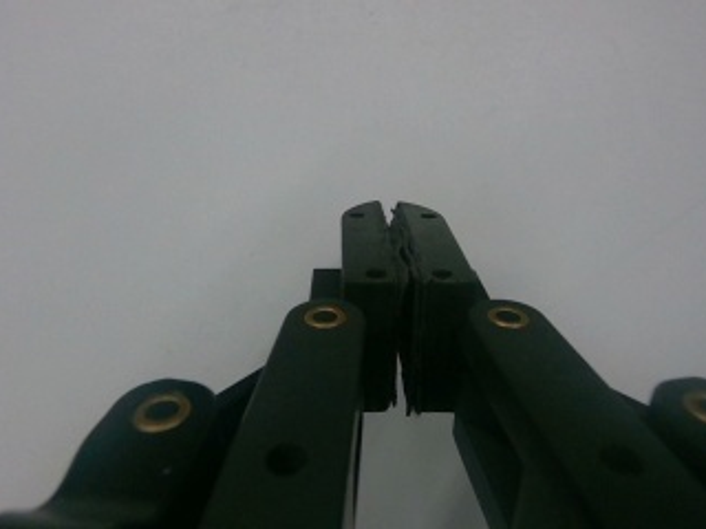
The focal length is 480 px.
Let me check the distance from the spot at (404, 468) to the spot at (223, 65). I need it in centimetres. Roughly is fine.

I'd say 16 centimetres.

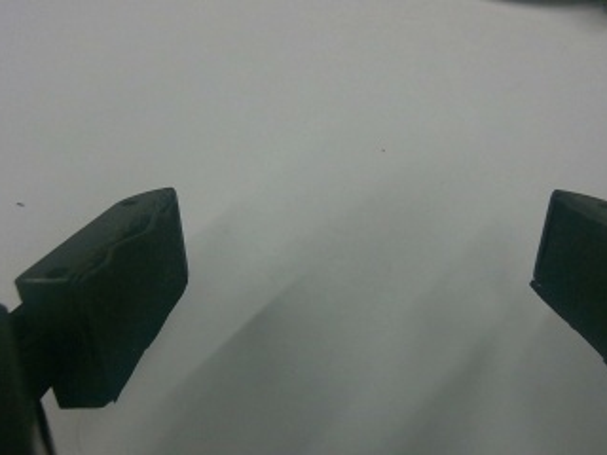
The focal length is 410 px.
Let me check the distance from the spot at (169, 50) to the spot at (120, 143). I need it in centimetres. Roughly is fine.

I'd say 6 centimetres.

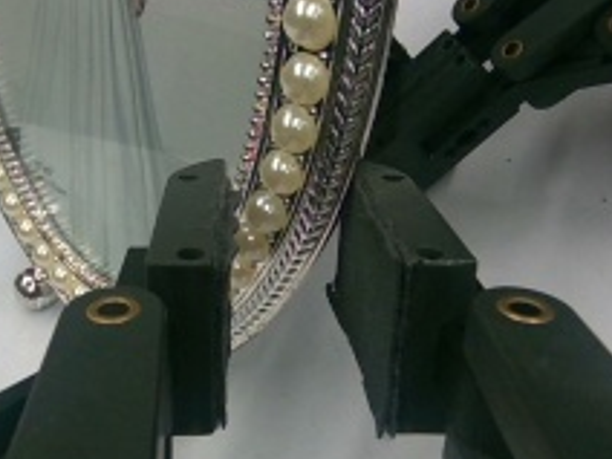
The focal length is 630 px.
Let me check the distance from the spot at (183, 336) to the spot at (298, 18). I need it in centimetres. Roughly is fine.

I'd say 5 centimetres.

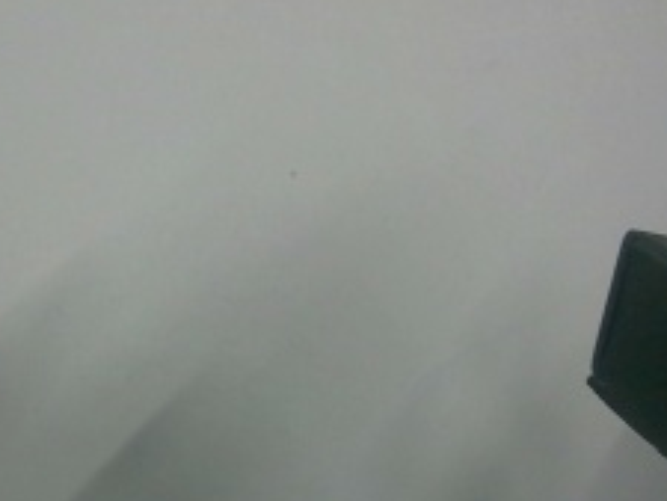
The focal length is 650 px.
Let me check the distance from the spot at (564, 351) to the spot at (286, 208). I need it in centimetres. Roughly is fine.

I'd say 6 centimetres.

